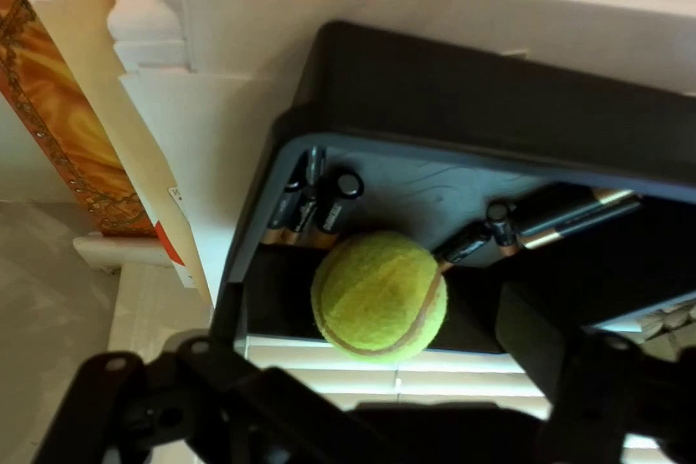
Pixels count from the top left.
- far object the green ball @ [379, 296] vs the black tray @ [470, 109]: the green ball
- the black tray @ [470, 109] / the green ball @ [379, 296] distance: 4 inches
